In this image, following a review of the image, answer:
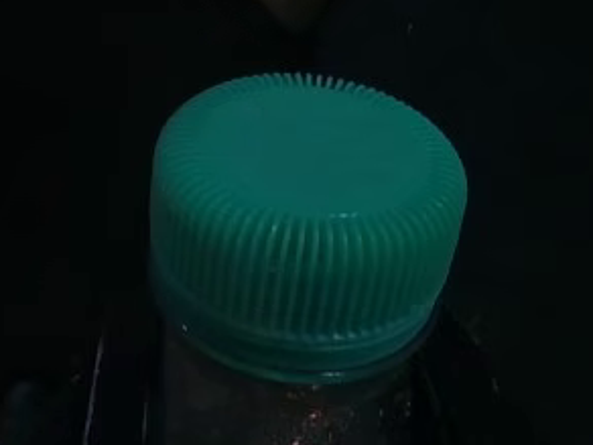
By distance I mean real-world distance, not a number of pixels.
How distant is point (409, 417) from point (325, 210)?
0.026 metres

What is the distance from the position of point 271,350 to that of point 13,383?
0.634 m

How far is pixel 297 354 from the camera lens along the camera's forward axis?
0.072 m

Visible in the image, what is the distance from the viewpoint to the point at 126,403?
0.078 meters

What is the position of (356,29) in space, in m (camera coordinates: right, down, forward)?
(0.057, -0.187, 0.791)

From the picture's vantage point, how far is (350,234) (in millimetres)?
67

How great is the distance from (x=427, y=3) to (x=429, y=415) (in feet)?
2.573

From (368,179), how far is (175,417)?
29 millimetres

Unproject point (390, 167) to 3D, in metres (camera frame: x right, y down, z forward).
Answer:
(0.008, -0.005, 0.073)

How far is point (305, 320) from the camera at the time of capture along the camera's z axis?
69 millimetres

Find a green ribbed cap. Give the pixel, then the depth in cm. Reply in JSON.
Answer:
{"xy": [305, 220], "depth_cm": 6.6}

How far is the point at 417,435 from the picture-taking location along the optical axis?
0.273 feet

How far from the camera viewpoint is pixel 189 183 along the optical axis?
6.9cm

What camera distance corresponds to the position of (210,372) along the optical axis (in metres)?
0.075

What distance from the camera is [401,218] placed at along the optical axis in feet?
0.225
